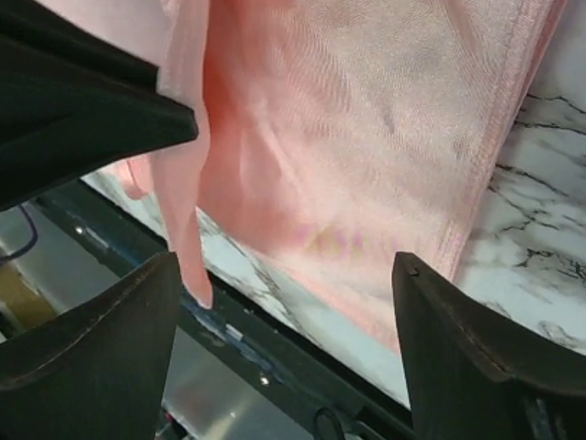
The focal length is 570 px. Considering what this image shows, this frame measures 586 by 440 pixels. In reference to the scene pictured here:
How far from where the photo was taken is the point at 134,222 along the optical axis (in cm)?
43.1

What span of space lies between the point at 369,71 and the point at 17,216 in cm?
68.7

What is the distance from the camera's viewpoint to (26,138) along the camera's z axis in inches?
6.64

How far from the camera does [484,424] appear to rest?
0.07 m

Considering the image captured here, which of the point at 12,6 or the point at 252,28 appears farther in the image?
the point at 252,28

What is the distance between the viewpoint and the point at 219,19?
20.1cm

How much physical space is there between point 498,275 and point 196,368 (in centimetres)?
45.6

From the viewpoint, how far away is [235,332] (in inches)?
16.98

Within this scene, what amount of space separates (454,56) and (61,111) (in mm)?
114

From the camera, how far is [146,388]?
11.9cm

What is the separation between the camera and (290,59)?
18.8 cm

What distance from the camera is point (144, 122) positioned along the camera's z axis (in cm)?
18.2

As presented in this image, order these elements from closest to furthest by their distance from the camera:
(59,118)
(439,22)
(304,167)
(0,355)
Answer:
(0,355) → (439,22) → (59,118) → (304,167)

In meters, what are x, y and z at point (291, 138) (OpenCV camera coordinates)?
(0.000, -0.031, 0.217)

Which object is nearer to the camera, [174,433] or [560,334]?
[560,334]

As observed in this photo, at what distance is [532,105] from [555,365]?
82 millimetres

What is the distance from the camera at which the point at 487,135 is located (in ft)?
0.50

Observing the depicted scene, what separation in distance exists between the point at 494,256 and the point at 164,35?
6.11 inches

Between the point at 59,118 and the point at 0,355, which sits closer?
the point at 0,355

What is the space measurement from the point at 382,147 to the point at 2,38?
11.5 centimetres

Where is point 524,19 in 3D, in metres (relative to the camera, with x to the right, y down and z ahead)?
(0.053, -0.046, 0.125)

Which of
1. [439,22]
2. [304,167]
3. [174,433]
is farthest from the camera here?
[174,433]

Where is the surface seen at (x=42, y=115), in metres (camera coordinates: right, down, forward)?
(-0.074, -0.031, 0.167)
